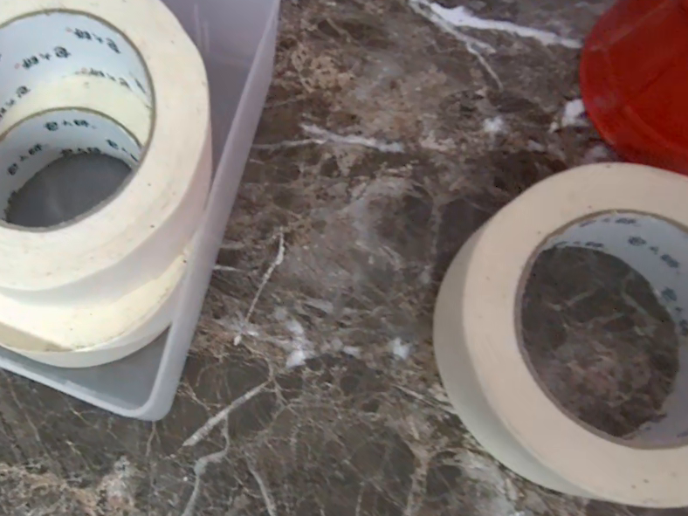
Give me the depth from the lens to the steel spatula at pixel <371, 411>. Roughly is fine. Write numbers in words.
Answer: steel spatula not found
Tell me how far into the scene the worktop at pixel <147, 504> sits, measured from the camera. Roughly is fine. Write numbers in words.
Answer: two hundred thirty-three millimetres
